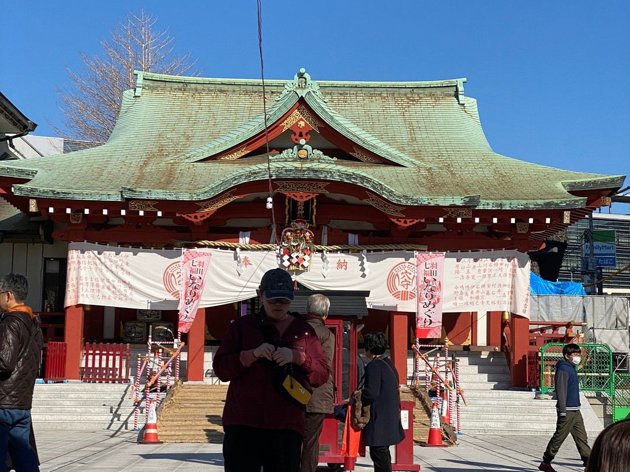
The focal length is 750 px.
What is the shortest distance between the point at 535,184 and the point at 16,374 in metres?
14.6

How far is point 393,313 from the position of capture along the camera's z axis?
56.9 ft

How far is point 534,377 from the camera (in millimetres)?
16686

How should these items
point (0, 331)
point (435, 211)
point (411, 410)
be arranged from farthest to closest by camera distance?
point (435, 211) > point (411, 410) > point (0, 331)

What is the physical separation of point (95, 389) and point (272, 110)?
24.4 ft

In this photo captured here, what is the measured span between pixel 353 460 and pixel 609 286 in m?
48.4

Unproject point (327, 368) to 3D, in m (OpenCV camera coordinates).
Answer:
(0.08, 0.84, 4.80)

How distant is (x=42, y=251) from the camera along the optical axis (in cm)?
2067

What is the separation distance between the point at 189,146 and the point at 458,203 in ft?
24.6

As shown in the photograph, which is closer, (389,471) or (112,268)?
(389,471)

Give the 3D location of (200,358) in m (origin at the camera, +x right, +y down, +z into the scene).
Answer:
(-2.53, 2.71, 16.66)

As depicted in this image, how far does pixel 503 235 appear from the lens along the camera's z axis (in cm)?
1836

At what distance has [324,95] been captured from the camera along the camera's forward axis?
75.9 ft

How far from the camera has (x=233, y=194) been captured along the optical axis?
16876mm

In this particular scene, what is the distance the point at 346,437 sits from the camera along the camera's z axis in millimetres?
8984

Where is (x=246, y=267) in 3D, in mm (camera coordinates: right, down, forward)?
(-1554, 711, 17079)

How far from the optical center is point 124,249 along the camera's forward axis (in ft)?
56.2

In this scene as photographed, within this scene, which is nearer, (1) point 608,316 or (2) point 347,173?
(2) point 347,173

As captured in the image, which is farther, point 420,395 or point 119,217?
point 119,217

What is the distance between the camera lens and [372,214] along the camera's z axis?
17.9 m

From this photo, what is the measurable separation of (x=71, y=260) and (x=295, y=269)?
512cm

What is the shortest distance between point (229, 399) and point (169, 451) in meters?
7.42

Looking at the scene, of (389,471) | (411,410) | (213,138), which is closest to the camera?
(389,471)
